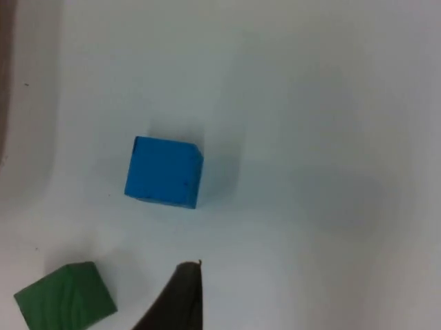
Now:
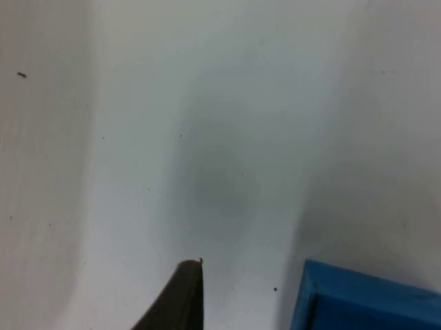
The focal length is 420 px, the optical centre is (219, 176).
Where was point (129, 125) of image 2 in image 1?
[79, 101]
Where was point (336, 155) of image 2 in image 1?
[165, 107]
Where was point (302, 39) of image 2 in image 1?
[150, 63]
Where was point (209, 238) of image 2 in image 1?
[114, 145]
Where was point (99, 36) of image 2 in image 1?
[65, 65]
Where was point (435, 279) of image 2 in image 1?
[203, 151]
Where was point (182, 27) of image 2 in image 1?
[101, 60]
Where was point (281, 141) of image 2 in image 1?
[143, 103]
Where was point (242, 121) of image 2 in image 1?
[127, 96]
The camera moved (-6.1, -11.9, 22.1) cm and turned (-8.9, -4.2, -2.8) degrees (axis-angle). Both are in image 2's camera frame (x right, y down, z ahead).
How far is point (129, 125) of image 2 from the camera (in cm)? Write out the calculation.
In image 1: (79, 101)
Lens distortion: small
Corrected for the turn = (79, 101) rotated by (8.9, 4.2, 2.8) degrees = (113, 27)
Shift in y = 27 - 125 = -98 px
Pixels from centre = 27 - 176 = -149 px
Depth = (focal length · move down - pixels from centre · move ahead) / shift = (420 · (-11.9) - (-149) · 22.1) / (-98) = (-4998 - (-3292.9)) / (-98) = -1705.1 / (-98) = 17.4 cm
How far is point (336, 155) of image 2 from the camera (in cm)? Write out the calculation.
In image 1: (165, 107)
Lens distortion: small
Corrected for the turn = (165, 107) rotated by (8.9, 4.2, 2.8) degrees = (200, 36)
Shift in x = 200 - 336 = -136 px
Pixels from centre = 200 - 219 = -19 px
Depth = (focal length · move right - pixels from centre · move ahead) / shift = (420 · (-6.1) - (-19) · 22.1) / (-136) = (-2562 - (-419.9)) / (-136) = -2142.1 / (-136) = 15.8 cm
